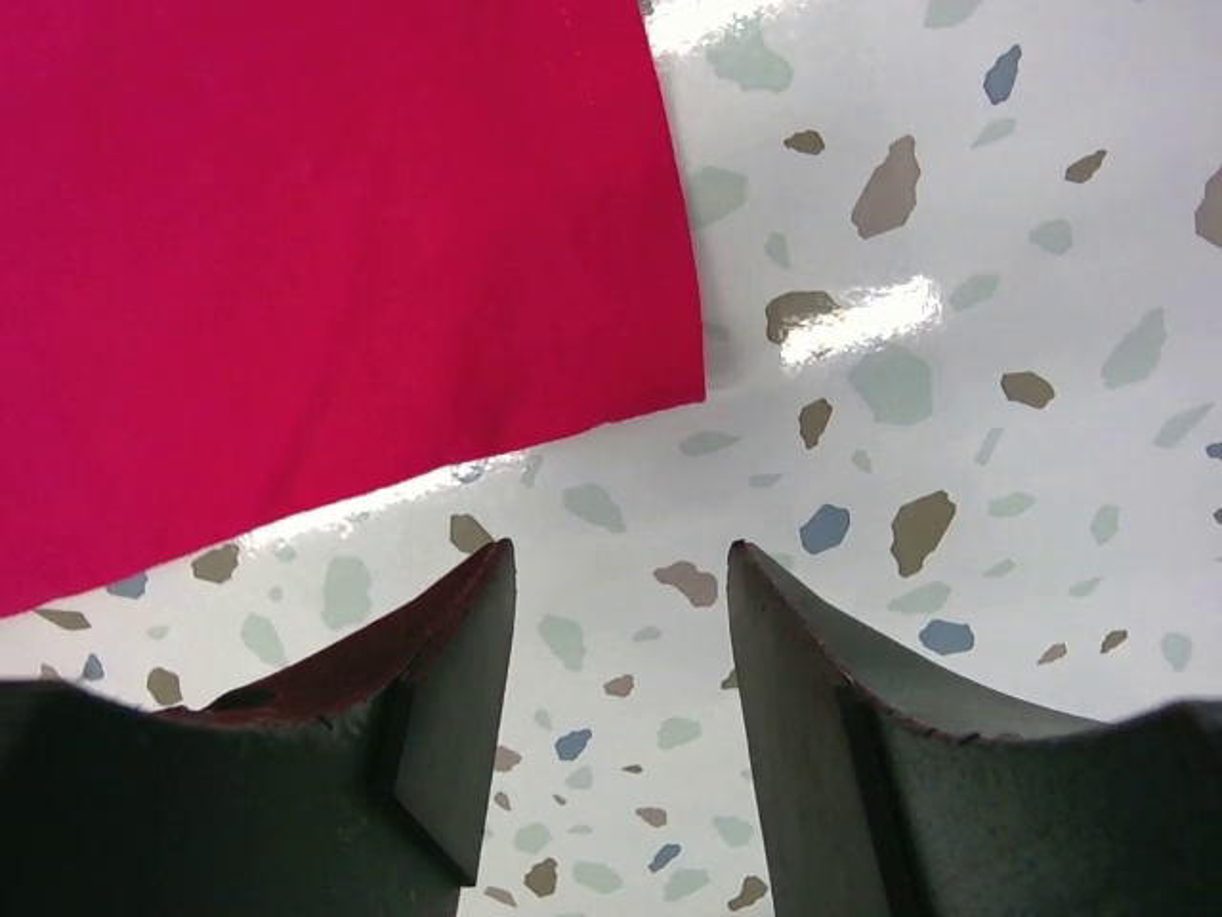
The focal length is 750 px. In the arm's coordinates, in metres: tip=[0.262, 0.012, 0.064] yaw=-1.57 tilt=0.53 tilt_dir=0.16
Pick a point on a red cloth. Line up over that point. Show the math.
Red cloth: at (333, 249)
Where the gripper would land: (641, 463)
Error right in the picture ≈ -0.076 m
Error up in the picture ≈ 0.056 m
Picture right, in the arm's axes = (cos(yaw), sin(yaw)) = (cos(-1.57), sin(-1.57)) = (0.001, -1.000)
Picture up, in the arm's axes = (-sin(yaw), cos(yaw)) = (1.000, 0.001)
Move = error right · picture right + error up · picture up = -0.076 · (0.001, -1.000) + 0.056 · (1.000, 0.001) = (0.056, 0.076) m
Target = tip + move = (0.262, 0.012) + (0.056, 0.076) = (0.318, 0.088) m
Distance to move = √(0.056² + 0.076²) = 0.094 m
Lined up already (within 0.02 m)? 0.094 ≥ 0.02, so no
